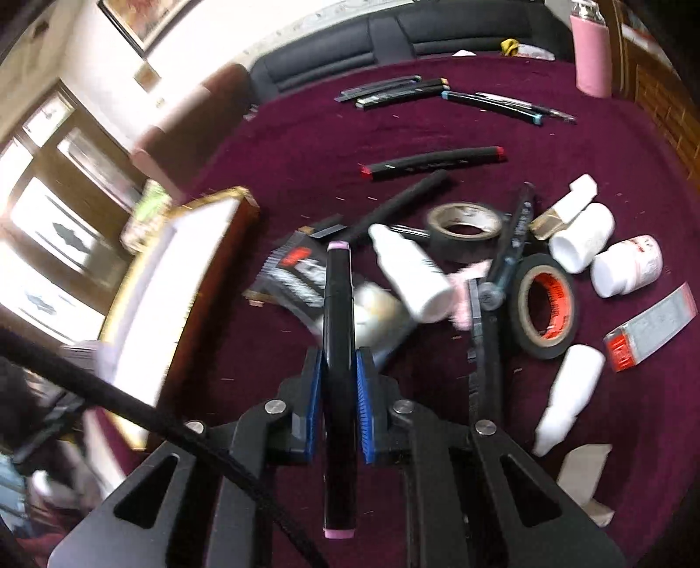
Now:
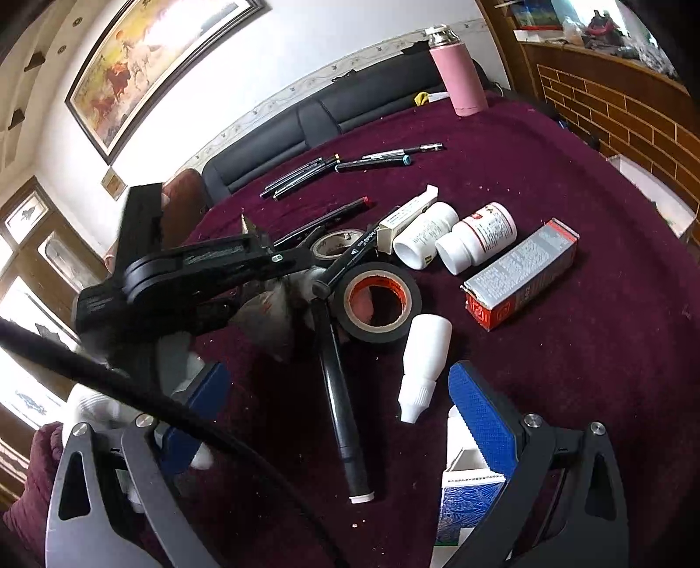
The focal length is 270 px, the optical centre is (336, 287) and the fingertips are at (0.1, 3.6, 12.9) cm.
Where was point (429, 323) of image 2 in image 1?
[588, 360]
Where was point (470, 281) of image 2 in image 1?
[629, 324]
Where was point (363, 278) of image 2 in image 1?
[537, 273]
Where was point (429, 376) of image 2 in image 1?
[573, 413]
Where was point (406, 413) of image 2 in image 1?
[540, 444]
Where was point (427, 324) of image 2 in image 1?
[585, 359]
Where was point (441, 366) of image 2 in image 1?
[584, 404]
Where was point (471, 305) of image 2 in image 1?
[614, 343]
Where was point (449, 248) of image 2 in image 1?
[615, 276]
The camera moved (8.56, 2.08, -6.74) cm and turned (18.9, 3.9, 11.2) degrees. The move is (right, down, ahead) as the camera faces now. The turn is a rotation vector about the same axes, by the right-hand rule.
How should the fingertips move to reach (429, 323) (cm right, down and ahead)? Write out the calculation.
In image 1: (588, 360)
Lens distortion: too large to triangulate
Depth ≈ 15.6 cm
Right of the camera ≈ 5.6 cm
Down from the camera ≈ 2.2 cm
From the fingertips = (right, down, depth) − fingertips = (5.6, 2.2, 15.6) − (0.1, 3.6, 12.9) = (5.5, -1.4, 2.7) cm
Would closing now pinch that exact spot? no
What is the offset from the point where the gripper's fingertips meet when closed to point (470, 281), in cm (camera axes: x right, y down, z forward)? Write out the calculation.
In image 1: (629, 324)
Lens distortion: too large to triangulate
Depth ≈ 15.7 cm
Right of the camera ≈ 8.5 cm
Down from the camera ≈ -0.4 cm
From the fingertips = (right, down, depth) − fingertips = (8.5, -0.4, 15.7) − (0.1, 3.6, 12.9) = (8.4, -4.0, 2.8) cm
Would closing now pinch that exact spot? no
